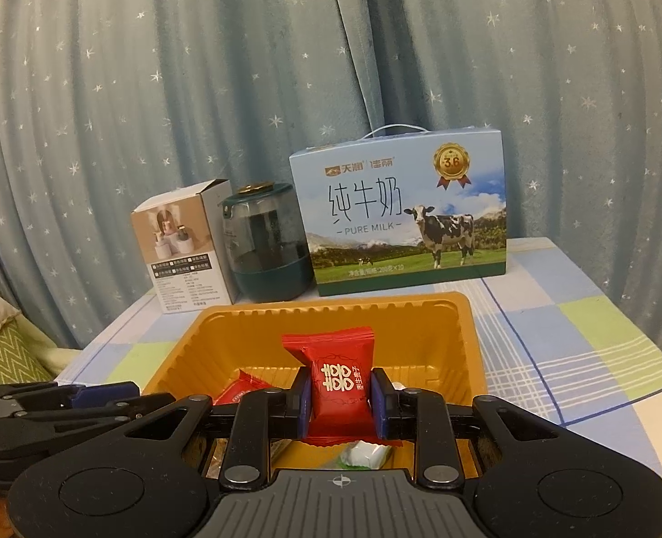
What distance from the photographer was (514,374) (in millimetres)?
274

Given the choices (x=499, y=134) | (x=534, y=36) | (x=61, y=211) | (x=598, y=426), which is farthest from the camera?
(x=61, y=211)

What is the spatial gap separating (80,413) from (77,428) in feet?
0.049

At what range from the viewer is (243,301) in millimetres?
518

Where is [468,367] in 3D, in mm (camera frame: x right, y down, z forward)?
(95, 67, 213)

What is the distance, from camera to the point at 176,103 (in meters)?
0.610

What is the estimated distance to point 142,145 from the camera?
64.6 cm

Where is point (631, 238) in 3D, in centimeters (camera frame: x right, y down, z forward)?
(75.7, -9.8, 60.6)

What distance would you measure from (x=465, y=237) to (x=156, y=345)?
0.464 m

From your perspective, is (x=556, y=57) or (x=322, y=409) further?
(x=556, y=57)

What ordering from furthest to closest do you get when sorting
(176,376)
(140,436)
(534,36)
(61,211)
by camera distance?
(61,211) > (534,36) > (176,376) > (140,436)

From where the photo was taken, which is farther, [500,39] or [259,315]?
[500,39]

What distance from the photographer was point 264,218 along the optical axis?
0.450 m

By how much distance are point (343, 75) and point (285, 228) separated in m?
0.280

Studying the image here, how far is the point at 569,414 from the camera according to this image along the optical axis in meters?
0.214

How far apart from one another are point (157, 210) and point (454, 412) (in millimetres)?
497

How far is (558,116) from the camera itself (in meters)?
0.503

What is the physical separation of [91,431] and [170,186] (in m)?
0.668

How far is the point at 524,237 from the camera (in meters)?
0.591

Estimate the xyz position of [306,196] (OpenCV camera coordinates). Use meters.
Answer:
(-0.032, -0.094, 0.436)

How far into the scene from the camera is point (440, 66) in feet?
1.608

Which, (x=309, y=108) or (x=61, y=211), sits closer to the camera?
(x=309, y=108)

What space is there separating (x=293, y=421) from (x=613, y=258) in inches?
32.32
